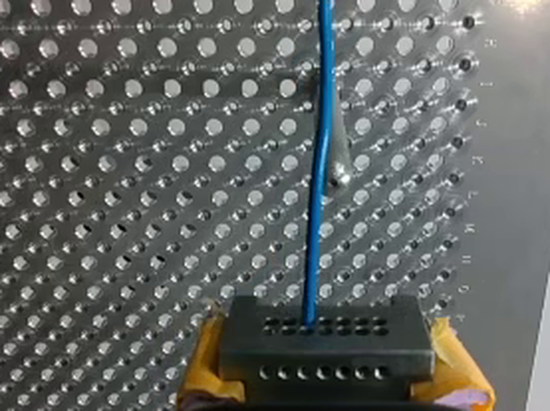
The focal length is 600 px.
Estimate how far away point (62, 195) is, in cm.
33.7
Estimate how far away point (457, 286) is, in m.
0.36
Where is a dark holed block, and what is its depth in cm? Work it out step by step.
Position in the image: (350, 360)
Endpoints: (221, 349), (431, 349)
Apparent span = 431 − 221 = 210 px
Physical span ≈ 4.1 cm
Distance = focal length × physical span / apparent span = 600 × 4.1 / 210 = 11.7 cm
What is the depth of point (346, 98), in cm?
31.4
